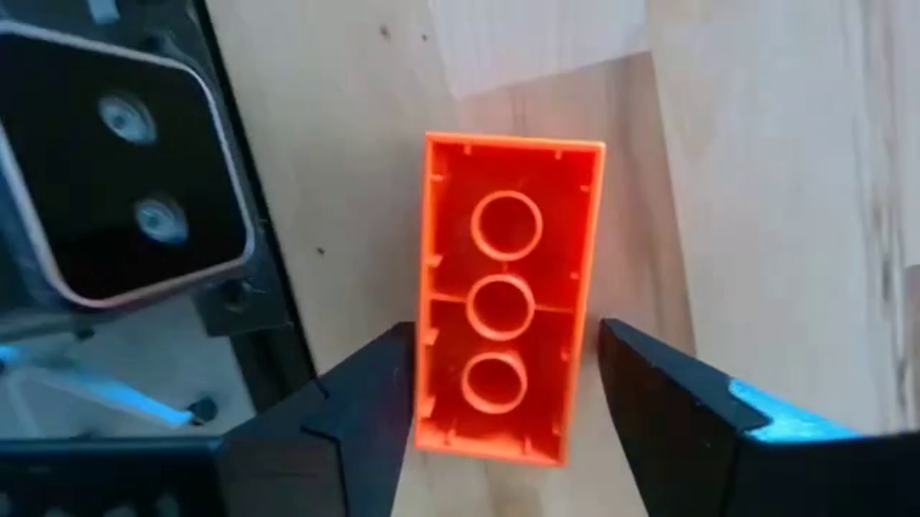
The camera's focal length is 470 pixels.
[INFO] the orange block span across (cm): 3.2
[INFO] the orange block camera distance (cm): 9.1
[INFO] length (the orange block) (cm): 6.2
